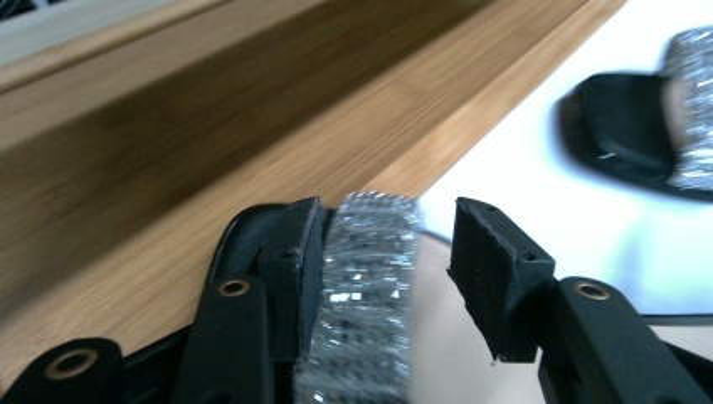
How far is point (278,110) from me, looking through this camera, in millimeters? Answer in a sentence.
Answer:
The depth is 207 mm.
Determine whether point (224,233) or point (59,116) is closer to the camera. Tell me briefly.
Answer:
Point (224,233).
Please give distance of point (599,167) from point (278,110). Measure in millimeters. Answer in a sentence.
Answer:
I get 179 mm.
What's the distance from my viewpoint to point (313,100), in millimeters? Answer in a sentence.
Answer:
The depth is 213 mm.
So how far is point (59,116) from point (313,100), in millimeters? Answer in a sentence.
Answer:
It's about 138 mm.
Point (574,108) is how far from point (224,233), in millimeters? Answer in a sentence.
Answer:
It's about 197 mm.
